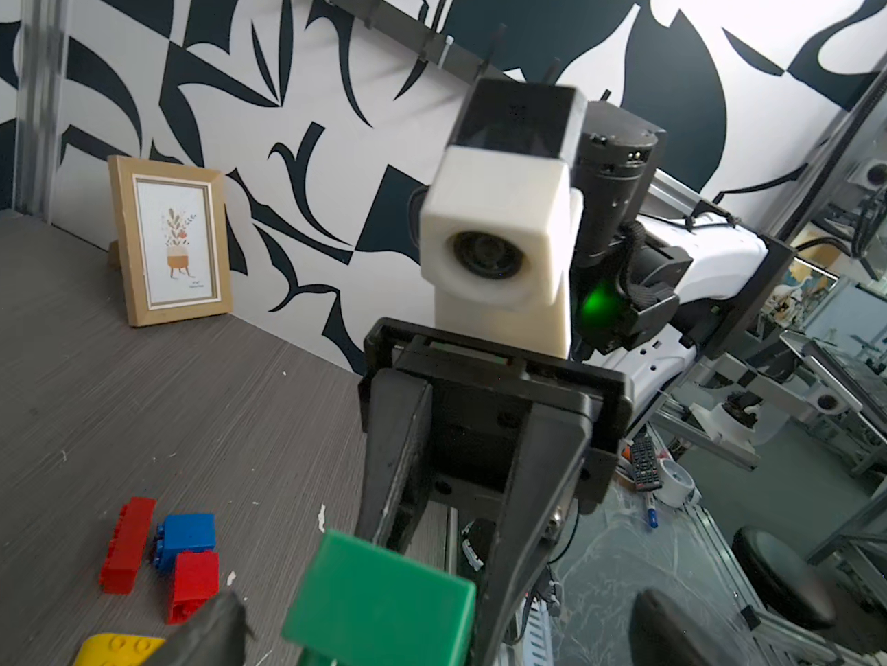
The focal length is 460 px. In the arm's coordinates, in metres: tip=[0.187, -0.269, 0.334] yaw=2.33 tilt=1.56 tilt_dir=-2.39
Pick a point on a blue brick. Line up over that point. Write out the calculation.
Blue brick: pixel (186, 533)
Spot straight below the gripper: (430, 619)
Offset right in the image: about -0.097 m
Offset up in the image: about 0.222 m
Image right, in the arm's axes = (cos(yaw), sin(yaw)) = (cos(2.33), sin(2.33)) = (-0.688, 0.725)
Image up, in the arm's axes = (-sin(yaw), cos(yaw)) = (-0.725, -0.688)
Move = offset right * image right + offset up * image up = -0.097 * (-0.688, 0.725) + 0.222 * (-0.725, -0.688) = (-0.094, -0.223) m
New position = tip + move = (0.187, -0.269) + (-0.094, -0.223) = (0.093, -0.492) m
Distance to move = sqrt((-0.094)^2 + (-0.223)^2) = 0.242 m
Lined up already (within 0.02 m)? 0.242 >= 0.02, so no
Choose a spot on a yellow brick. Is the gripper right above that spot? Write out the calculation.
Yellow brick: pixel (113, 653)
Spot straight below the gripper: (430, 619)
Offset right in the image: about -0.103 m
Offset up in the image: about 0.132 m (measured parallel to the ground, though from here the point appears below the landing spot)
Image right, in the arm's axes = (cos(yaw), sin(yaw)) = (cos(2.33), sin(2.33)) = (-0.688, 0.725)
Image up, in the arm's axes = (-sin(yaw), cos(yaw)) = (-0.725, -0.688)
Move = offset right * image right + offset up * image up = -0.103 * (-0.688, 0.725) + 0.132 * (-0.725, -0.688) = (-0.025, -0.165) m
New position = tip + move = (0.187, -0.269) + (-0.025, -0.165) = (0.162, -0.434) m
Distance to move = sqrt((-0.025)^2 + (-0.165)^2) = 0.167 m
Lined up (within 0.02 m)? 0.167 >= 0.02, so no
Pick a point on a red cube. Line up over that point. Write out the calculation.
Red cube: pixel (195, 582)
Spot straight below the gripper: (430, 619)
Offset right in the image: about -0.073 m
Offset up in the image: about 0.186 m
Image right, in the arm's axes = (cos(yaw), sin(yaw)) = (cos(2.33), sin(2.33)) = (-0.688, 0.725)
Image up, in the arm's axes = (-sin(yaw), cos(yaw)) = (-0.725, -0.688)
Move = offset right * image right + offset up * image up = -0.073 * (-0.688, 0.725) + 0.186 * (-0.725, -0.688) = (-0.085, -0.181) m
New position = tip + move = (0.187, -0.269) + (-0.085, -0.181) = (0.102, -0.450) m
Distance to move = sqrt((-0.085)^2 + (-0.181)^2) = 0.200 m
Lined up already (within 0.02 m)? 0.200 >= 0.02, so no
